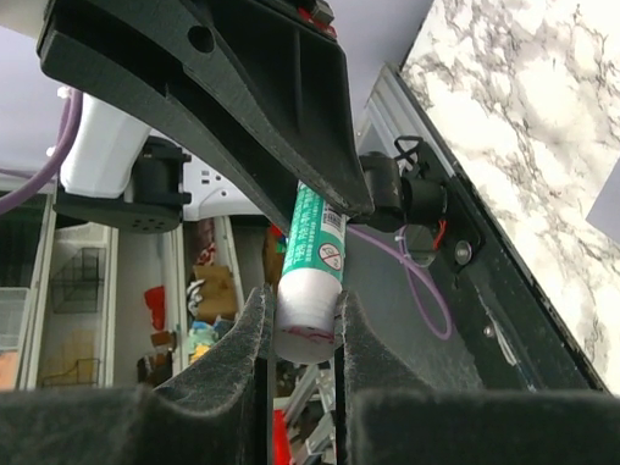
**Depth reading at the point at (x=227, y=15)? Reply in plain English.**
It's about 169 millimeters away.

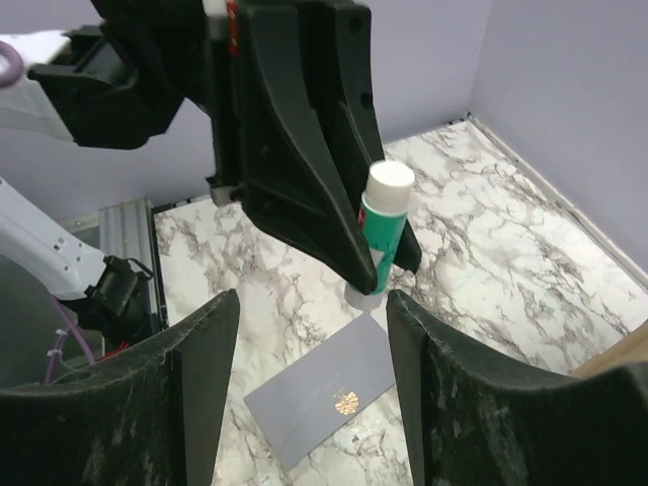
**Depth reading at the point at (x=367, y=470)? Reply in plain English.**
It's about 484 millimeters away.

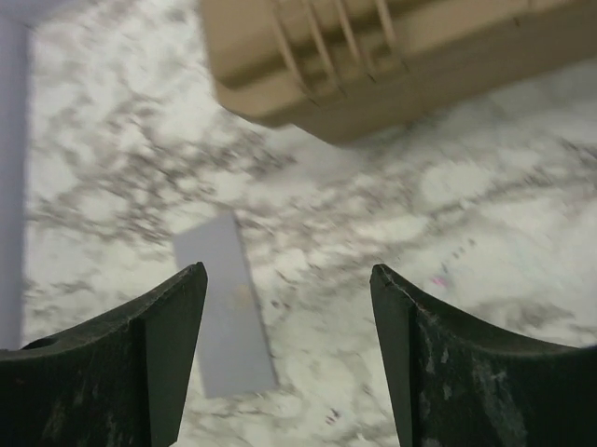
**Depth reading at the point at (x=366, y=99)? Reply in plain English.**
It's about 287 millimeters away.

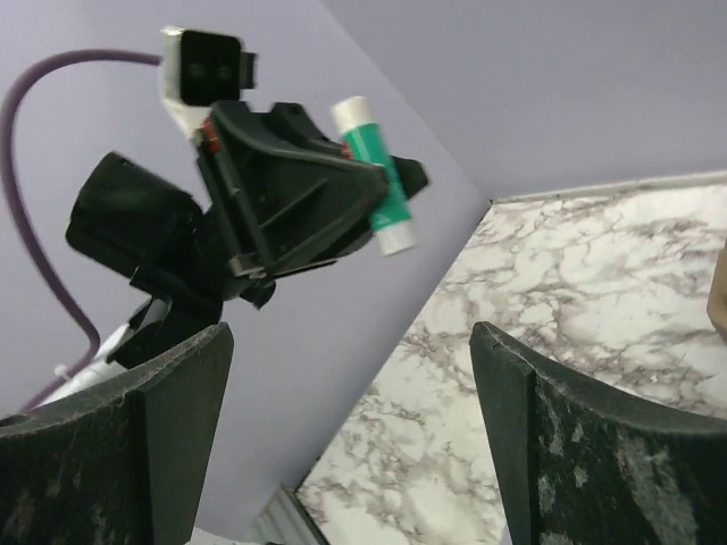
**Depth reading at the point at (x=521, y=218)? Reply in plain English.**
It's about 873 millimeters away.

